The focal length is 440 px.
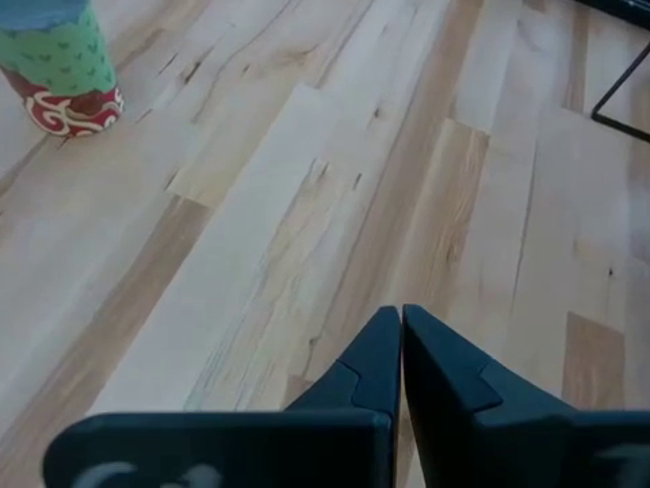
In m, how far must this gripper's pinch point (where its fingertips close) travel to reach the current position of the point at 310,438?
0.08

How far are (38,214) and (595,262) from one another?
1.330 ft

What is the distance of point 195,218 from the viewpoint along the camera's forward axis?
0.31 metres

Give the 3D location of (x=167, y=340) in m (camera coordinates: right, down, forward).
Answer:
(-0.093, 0.057, 0.266)

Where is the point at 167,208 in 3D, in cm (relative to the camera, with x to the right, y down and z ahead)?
(-10.7, -2.5, 30.9)

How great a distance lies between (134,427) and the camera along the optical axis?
0.04 meters

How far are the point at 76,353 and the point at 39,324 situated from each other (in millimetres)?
28

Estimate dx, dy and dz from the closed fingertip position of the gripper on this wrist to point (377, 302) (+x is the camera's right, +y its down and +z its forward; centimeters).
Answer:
(1.7, 2.0, 18.7)

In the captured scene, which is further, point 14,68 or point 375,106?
point 375,106

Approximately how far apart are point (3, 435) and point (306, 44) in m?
0.37

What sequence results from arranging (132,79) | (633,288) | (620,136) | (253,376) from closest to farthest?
1. (253,376)
2. (633,288)
3. (132,79)
4. (620,136)

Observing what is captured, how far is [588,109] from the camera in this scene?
431 millimetres

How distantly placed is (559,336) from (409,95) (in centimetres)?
24.4

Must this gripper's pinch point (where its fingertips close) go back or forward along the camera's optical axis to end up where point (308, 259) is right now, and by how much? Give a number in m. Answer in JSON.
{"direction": "forward", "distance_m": 0.197}

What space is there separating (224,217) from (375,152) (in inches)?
5.29

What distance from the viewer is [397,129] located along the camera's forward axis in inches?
14.84

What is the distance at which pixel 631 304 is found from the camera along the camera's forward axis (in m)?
0.32

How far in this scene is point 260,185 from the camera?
0.33m

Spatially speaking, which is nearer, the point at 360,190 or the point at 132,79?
the point at 360,190

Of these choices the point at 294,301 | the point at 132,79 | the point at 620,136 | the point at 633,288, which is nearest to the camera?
the point at 294,301

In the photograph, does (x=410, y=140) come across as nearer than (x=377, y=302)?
No

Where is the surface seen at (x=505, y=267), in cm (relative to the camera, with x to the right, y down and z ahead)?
(13.7, 1.8, 32.3)

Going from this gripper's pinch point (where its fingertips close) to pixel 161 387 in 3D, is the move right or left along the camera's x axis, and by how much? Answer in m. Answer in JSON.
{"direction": "left", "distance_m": 0.110}

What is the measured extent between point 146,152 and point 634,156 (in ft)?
1.44

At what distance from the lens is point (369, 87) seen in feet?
1.30

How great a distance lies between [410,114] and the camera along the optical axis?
389mm

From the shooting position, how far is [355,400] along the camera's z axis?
0.200ft
